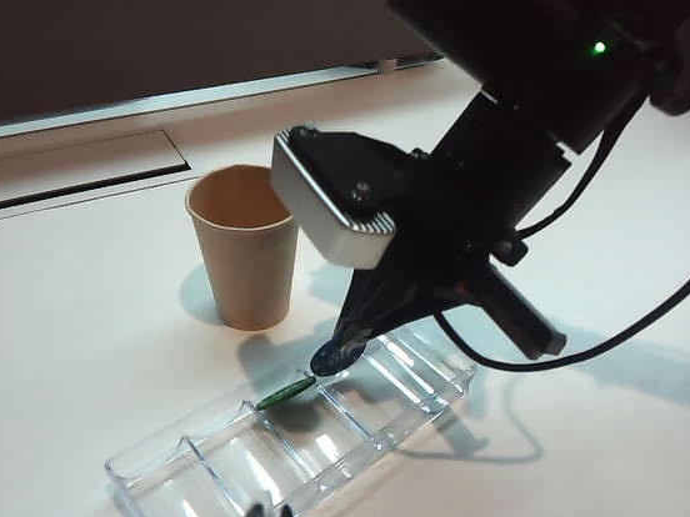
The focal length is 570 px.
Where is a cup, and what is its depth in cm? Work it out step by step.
Location: (248, 267)
Opposite edges: (226, 167), (274, 324)
Size in the image = √((274 − 226)² + (324 − 167)²) = 164 px
Real size ≈ 10.9 cm
Depth = focal length × real size / size in the image = 570 × 10.9 / 164 = 37.9 cm
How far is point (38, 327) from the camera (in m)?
0.39
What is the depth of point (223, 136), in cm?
60.3
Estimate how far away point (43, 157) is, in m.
0.55
